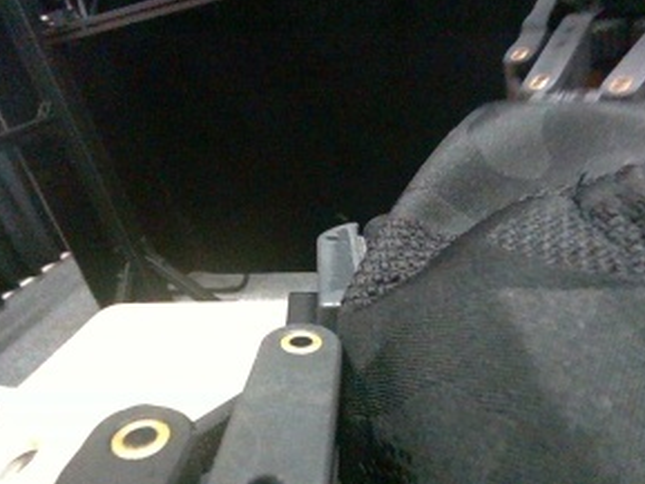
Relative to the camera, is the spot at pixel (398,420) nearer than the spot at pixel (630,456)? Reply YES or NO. NO
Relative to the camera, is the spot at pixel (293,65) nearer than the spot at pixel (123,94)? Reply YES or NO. YES
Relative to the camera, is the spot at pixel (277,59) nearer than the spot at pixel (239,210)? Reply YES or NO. YES
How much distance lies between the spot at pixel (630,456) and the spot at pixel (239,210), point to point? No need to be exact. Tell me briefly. Roughly 52 in.
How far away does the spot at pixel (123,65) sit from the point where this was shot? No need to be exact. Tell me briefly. About 48 in.
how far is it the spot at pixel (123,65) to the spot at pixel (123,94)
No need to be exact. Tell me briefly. Roughly 3 in.
